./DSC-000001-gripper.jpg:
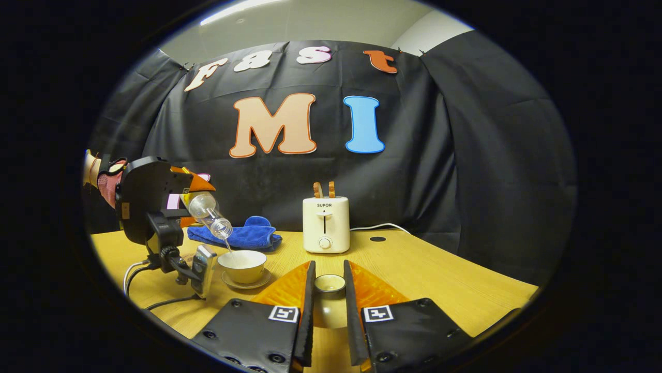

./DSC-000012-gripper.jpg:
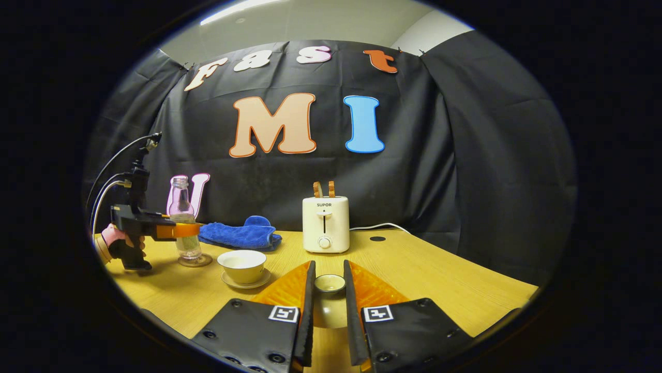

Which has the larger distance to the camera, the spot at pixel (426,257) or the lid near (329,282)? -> spot at pixel (426,257)
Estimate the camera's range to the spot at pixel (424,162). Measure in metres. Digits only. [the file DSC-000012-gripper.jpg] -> 0.602
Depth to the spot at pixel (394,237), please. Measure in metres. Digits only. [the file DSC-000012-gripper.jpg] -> 0.542
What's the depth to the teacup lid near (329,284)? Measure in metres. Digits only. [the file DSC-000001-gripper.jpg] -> 0.115
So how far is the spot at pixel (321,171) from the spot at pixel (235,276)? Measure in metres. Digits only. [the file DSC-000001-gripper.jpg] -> 0.541
